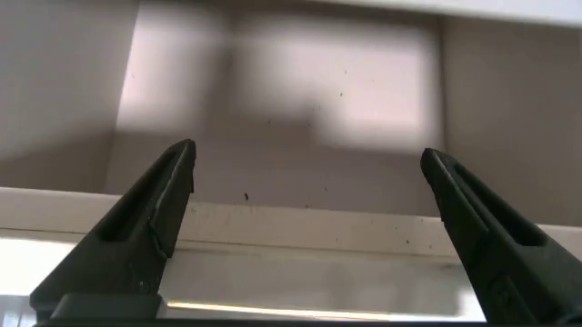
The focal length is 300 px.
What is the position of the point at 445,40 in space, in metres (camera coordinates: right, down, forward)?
(0.164, -0.128, 0.313)

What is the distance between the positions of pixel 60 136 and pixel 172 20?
162mm

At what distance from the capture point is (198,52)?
0.300m

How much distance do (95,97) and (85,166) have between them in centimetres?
5.8

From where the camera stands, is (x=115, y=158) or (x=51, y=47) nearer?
(x=51, y=47)

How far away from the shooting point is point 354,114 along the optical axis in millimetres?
300

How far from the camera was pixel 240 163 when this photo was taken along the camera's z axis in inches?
10.97

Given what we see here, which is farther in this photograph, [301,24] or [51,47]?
[301,24]

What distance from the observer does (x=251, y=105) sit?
0.295 m

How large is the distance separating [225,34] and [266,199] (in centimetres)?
17.4

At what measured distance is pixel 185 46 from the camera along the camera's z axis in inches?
11.82

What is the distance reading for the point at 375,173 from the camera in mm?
289

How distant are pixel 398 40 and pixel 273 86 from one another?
0.469ft

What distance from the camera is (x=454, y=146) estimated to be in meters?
0.285

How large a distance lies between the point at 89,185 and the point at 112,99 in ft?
0.262

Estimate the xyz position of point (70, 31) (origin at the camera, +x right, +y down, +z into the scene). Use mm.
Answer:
(-156, -93, 211)

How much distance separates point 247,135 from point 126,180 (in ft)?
0.379

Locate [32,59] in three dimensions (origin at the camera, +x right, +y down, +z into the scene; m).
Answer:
(-0.160, -0.064, 0.184)

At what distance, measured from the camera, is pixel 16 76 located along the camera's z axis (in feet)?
0.578

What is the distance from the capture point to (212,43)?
0.995ft
